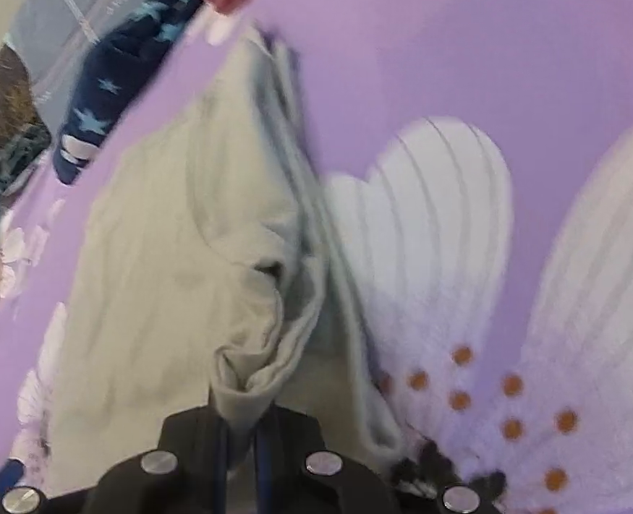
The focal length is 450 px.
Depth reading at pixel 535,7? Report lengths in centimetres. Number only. 13.2
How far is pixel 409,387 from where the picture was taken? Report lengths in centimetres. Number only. 12.7
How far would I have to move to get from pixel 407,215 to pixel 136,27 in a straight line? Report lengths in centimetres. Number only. 47.2
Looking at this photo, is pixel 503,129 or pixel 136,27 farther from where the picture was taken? pixel 136,27
